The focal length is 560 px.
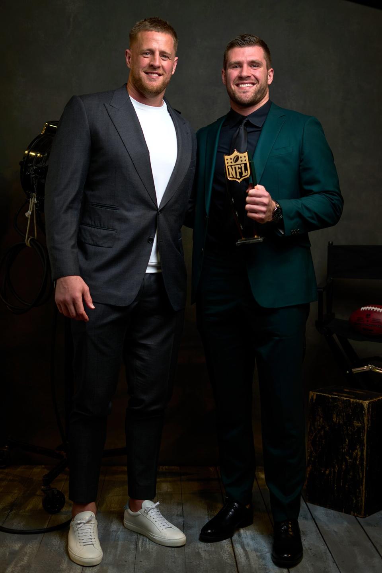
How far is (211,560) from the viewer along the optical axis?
204 centimetres

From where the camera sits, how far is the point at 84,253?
2041 mm

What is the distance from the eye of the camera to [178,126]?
2.20 metres

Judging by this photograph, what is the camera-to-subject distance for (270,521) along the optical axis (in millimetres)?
2365

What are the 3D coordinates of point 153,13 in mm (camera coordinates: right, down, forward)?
(-191, -1399, 2881)

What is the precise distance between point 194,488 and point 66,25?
7.90 ft

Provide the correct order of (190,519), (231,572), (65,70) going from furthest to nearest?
(65,70) → (190,519) → (231,572)

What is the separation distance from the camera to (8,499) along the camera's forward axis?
100 inches

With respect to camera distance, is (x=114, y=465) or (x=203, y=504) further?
(x=114, y=465)

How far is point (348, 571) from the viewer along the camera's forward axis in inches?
77.7

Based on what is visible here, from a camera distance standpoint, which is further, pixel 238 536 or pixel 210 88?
pixel 210 88

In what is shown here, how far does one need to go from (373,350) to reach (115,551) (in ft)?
5.72

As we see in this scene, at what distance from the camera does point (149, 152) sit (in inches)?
81.3

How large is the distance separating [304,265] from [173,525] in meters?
1.16

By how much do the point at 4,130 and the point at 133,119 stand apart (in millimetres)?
1129

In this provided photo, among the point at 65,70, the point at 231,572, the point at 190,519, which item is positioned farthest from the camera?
the point at 65,70

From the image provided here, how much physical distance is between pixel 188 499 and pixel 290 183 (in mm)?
1511

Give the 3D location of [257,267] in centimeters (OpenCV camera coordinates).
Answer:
(25, -7, 208)

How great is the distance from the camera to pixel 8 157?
2887mm

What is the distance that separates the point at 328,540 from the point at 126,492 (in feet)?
3.17

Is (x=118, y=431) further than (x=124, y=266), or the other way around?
(x=118, y=431)

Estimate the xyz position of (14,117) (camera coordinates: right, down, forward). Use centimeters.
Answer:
(-90, -87, 287)

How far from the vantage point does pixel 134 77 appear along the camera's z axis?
210 cm
